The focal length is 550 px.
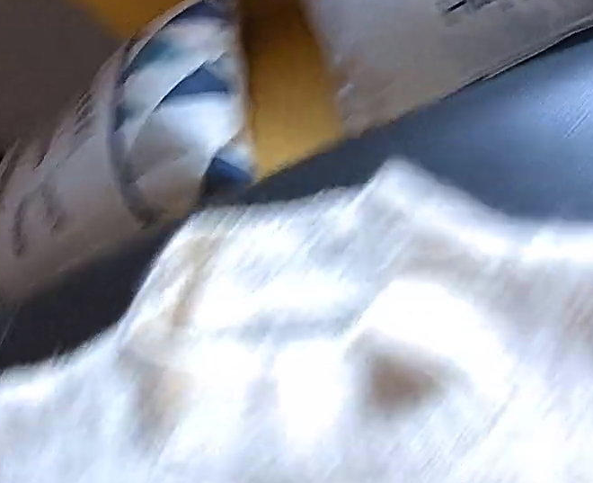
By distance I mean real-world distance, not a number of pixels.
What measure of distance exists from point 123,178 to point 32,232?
0.556 feet

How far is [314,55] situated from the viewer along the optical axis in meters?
0.572

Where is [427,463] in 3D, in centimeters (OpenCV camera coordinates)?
(3.7, 5.6, 13.5)

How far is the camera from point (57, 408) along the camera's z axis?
236mm

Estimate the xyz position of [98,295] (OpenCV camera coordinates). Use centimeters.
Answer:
(-11.2, 3.0, 30.0)

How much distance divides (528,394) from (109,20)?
2.420 ft

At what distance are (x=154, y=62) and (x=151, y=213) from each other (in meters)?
0.182

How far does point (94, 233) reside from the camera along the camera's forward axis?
0.578 metres

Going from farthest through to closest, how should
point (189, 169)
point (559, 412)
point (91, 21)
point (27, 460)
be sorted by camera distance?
1. point (91, 21)
2. point (189, 169)
3. point (27, 460)
4. point (559, 412)

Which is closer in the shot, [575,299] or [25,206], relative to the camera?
[575,299]

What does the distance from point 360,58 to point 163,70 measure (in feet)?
0.770

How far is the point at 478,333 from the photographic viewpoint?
5.66 inches

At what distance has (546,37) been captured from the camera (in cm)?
40.4

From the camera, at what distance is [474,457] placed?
0.425ft

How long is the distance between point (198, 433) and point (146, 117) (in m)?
0.435

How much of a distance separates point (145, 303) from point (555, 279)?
15.4 centimetres

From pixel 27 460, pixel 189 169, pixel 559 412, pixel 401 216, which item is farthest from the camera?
pixel 189 169

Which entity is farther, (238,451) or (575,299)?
(238,451)

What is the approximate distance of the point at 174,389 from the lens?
0.193 meters

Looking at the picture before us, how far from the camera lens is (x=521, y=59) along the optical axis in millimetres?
422

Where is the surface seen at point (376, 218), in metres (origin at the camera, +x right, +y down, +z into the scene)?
(0.025, -0.008, 0.172)

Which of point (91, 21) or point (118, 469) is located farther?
point (91, 21)

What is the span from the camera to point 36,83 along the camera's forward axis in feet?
2.577
